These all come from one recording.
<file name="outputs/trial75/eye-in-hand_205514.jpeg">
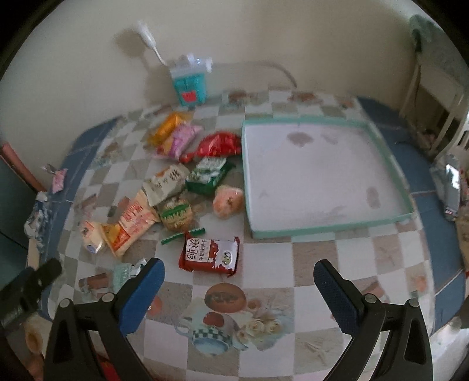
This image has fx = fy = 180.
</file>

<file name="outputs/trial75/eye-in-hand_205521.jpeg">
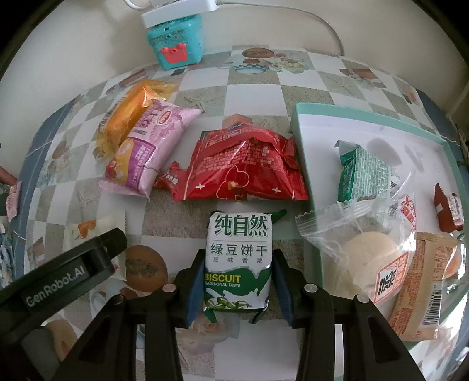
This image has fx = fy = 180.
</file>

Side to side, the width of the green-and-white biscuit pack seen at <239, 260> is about 4.0 centimetres.
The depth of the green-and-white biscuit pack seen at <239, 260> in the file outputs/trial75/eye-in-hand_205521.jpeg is 10.3 centimetres.
